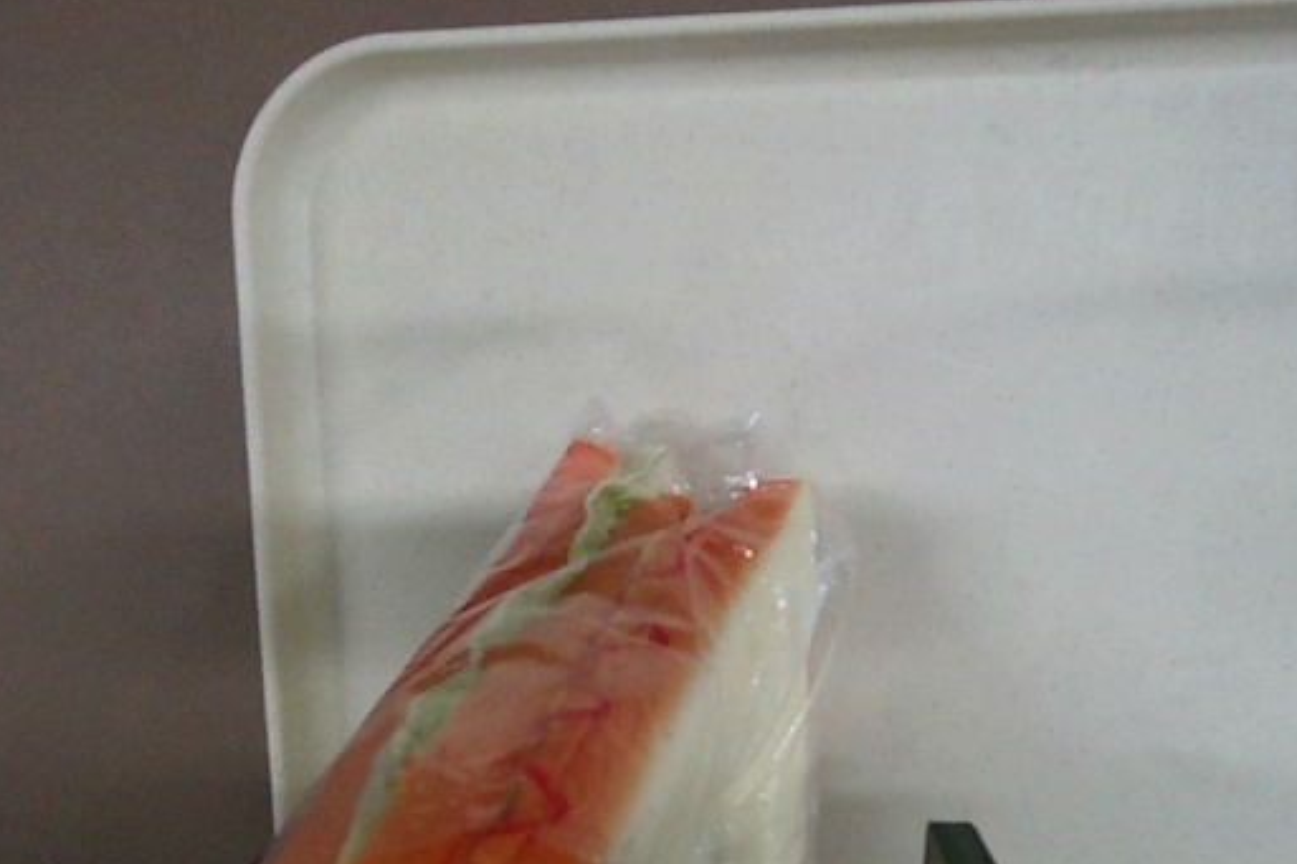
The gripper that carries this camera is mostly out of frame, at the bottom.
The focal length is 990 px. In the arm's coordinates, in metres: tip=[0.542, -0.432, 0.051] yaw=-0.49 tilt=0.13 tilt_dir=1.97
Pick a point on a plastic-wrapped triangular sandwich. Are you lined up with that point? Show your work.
Plastic-wrapped triangular sandwich: at (571, 789)
Spot straight below the gripper: (643, 837)
Offset right in the image: about -0.001 m
Offset up in the image: about 0.025 m
Image right, in the arm's axes = (cos(yaw), sin(yaw)) = (cos(-0.49), sin(-0.49)) = (0.882, -0.471)
Image up, in the arm's axes = (-sin(yaw), cos(yaw)) = (0.471, 0.882)
Move = offset right * image right + offset up * image up = -0.001 * (0.882, -0.471) + 0.025 * (0.471, 0.882) = (0.011, 0.023) m
New position = tip + move = (0.542, -0.432) + (0.011, 0.023) = (0.553, -0.409) m
Distance to move = sqrt(0.011^2 + 0.023^2) = 0.025 m
Lined up (within 0.02 m)? 0.025 >= 0.02, so no
